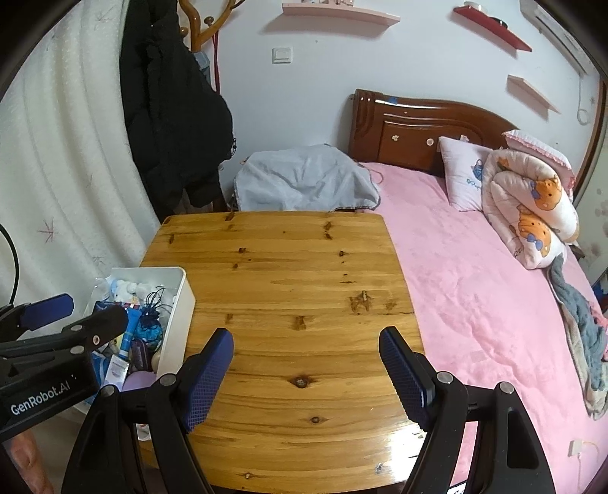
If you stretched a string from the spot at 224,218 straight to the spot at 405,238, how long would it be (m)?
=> 0.57 meters.
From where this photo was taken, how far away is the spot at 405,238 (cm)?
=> 73 centimeters.
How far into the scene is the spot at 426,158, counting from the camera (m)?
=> 1.01 meters.
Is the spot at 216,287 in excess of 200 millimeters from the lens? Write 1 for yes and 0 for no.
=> 1
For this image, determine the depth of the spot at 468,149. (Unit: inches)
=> 34 inches.
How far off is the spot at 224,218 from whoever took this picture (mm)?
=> 583 millimeters.
